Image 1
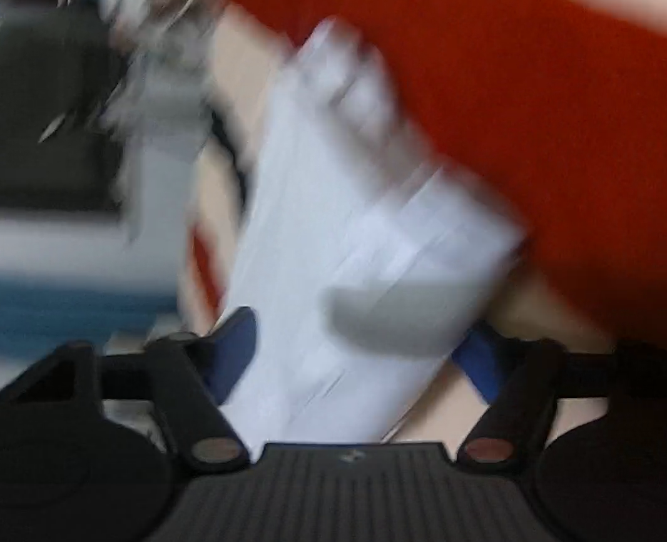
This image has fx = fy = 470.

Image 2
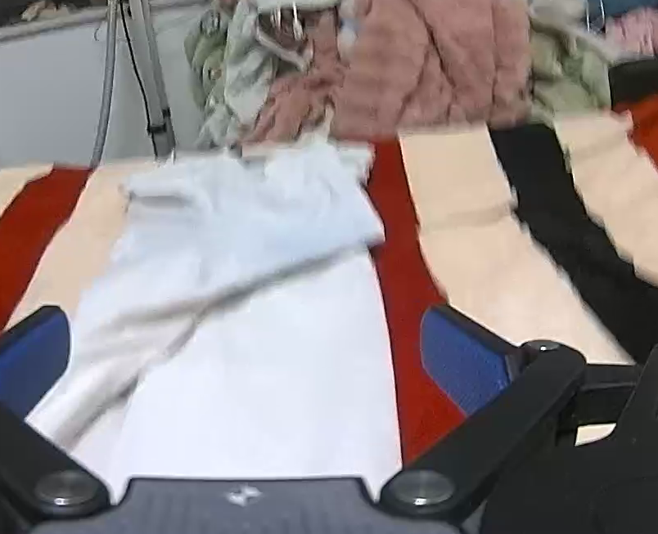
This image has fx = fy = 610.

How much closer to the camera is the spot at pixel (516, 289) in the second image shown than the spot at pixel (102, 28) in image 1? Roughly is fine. 97 centimeters
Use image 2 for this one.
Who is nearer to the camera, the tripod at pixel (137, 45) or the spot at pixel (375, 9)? the spot at pixel (375, 9)
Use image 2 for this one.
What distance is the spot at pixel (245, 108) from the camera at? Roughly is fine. approx. 138 centimeters
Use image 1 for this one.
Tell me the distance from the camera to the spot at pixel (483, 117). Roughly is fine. approx. 15 centimeters
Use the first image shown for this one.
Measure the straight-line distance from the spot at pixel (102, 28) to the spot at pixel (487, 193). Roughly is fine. approx. 189 centimeters
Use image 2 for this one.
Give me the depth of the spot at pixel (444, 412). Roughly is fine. approx. 38 centimeters
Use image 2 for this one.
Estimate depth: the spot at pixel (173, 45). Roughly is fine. approx. 168 centimeters
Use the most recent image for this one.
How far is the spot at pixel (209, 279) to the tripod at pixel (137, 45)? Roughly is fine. approx. 116 centimeters
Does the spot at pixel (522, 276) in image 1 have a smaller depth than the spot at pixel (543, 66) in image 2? yes
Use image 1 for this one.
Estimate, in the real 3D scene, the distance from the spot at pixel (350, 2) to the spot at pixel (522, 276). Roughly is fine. approx. 20 centimeters
